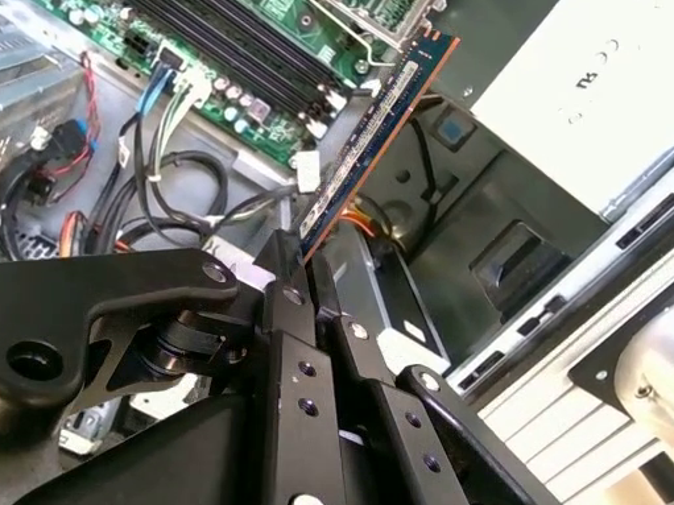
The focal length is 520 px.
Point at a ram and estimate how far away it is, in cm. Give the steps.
Pixel: (379, 132)
Endpoints: (300, 244), (441, 33)
Apparent size = √((441 − 300)² + (244 − 33)²) = 254 px
Actual size ≈ 6.5 cm
Depth = focal length × actual size / apparent size = 520 × 6.5 / 254 = 13.3 cm
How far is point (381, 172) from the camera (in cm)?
36.0
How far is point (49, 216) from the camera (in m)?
0.371
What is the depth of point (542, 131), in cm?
19.9
